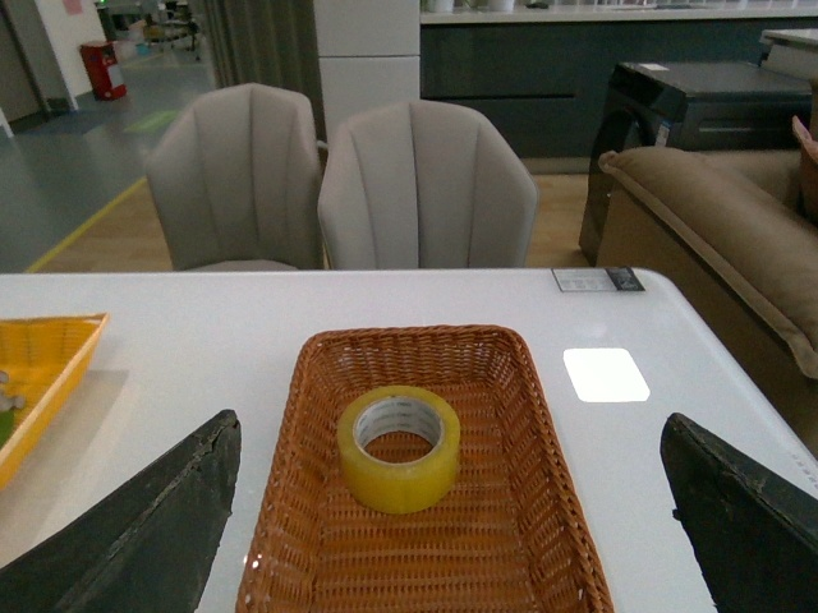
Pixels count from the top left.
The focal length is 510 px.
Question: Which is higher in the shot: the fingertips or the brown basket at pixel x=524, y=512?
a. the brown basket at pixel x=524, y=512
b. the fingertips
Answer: b.

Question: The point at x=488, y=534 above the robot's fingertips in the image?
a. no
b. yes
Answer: a.

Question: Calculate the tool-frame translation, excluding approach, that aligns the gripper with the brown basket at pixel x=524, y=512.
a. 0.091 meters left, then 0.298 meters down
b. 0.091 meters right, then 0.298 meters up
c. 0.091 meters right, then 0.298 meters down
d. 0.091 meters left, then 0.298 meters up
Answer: c.

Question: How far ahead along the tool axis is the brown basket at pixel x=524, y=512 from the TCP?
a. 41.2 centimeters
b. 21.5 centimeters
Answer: b.

